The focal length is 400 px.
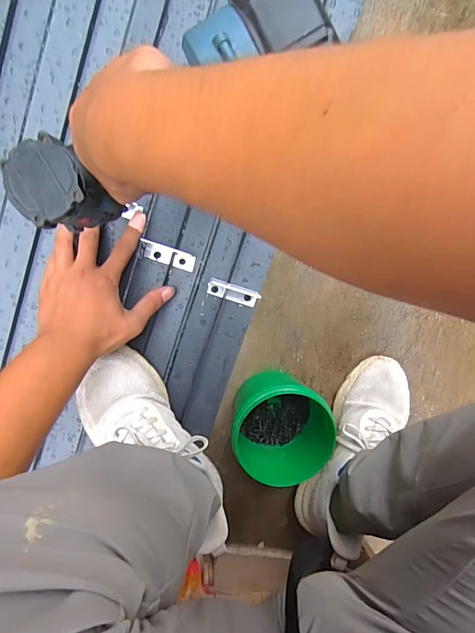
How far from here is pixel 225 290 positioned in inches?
20.13

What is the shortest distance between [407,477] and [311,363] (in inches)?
8.36

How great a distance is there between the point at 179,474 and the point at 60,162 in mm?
290

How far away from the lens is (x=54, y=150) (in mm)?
281

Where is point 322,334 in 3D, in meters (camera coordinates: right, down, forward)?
(0.126, 0.026, 0.586)

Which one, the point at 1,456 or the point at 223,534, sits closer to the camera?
the point at 1,456

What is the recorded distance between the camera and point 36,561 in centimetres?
12.9

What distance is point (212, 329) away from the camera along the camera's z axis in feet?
1.720

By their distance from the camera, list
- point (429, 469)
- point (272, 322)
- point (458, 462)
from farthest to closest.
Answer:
point (272, 322)
point (429, 469)
point (458, 462)

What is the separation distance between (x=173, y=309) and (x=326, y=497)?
329mm

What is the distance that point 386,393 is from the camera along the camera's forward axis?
0.573 m

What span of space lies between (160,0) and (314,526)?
0.694 meters

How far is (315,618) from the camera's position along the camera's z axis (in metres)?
0.313

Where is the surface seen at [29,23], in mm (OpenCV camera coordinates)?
(-226, -318, 430)

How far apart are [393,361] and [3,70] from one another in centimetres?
60.7

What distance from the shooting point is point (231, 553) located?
2.091 ft

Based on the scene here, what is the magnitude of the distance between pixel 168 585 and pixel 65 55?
0.515 m

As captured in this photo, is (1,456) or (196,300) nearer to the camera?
(1,456)

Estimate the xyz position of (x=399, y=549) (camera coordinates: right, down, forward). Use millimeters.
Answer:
(141, 202, 344)

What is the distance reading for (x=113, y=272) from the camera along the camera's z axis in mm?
435

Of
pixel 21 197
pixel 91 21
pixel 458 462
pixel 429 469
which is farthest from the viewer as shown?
pixel 91 21

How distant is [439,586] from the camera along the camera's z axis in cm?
28.9

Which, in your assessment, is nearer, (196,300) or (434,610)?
(434,610)
